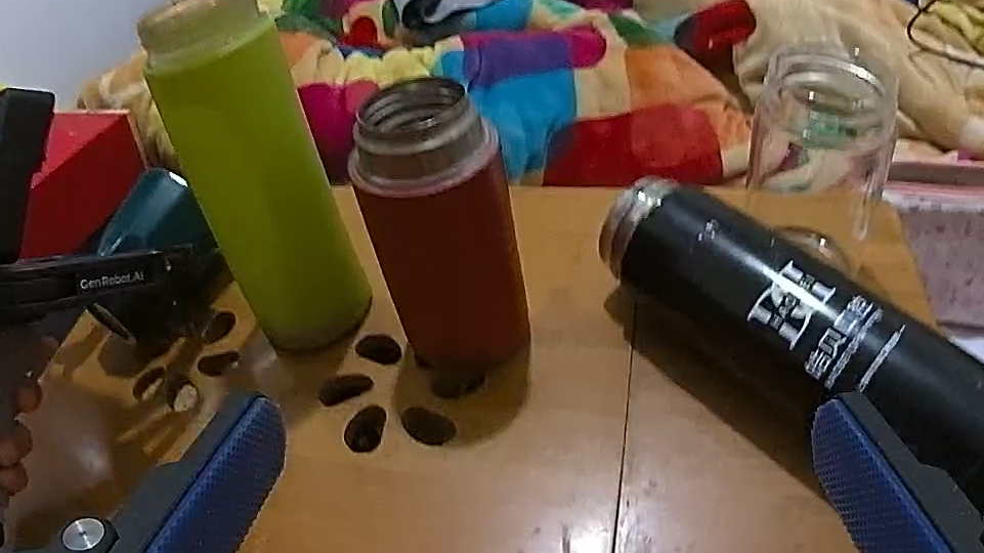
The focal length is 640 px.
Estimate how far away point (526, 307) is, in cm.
30.1
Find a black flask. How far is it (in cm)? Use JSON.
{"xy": [814, 332], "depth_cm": 21.7}
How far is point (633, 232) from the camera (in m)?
0.280
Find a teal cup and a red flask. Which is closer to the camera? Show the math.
Teal cup: at (152, 210), depth: about 31.0 cm
Red flask: at (445, 229), depth: about 23.4 cm
Compare the depths: 23.4 < 31.0
Closer to the camera: red flask
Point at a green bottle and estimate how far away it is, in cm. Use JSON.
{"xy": [254, 168], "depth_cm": 24.5}
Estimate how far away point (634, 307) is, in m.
0.314
